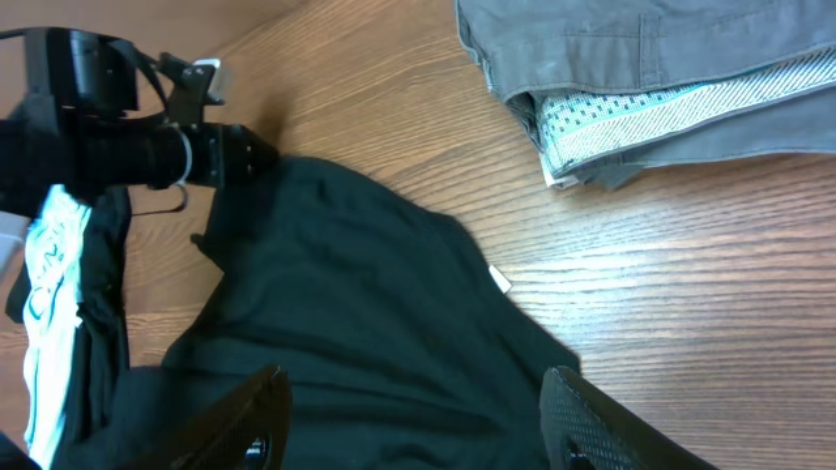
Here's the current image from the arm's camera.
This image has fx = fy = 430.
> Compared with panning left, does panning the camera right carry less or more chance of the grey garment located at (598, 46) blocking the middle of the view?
more
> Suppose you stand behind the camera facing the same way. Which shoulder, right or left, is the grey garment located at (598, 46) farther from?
left
